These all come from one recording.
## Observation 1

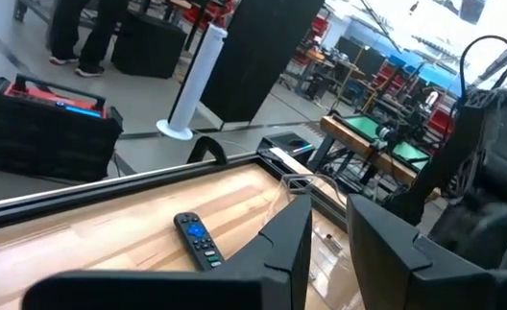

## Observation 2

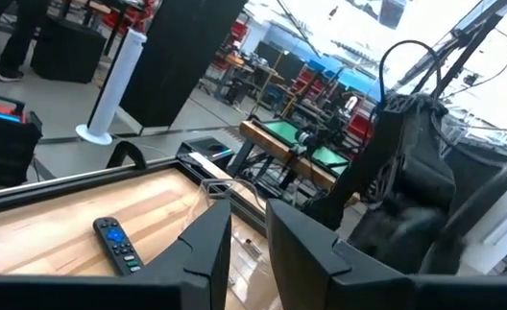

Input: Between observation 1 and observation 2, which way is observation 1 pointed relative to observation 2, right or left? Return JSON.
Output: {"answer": "left"}
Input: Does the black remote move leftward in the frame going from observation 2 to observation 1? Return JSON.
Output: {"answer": "no"}
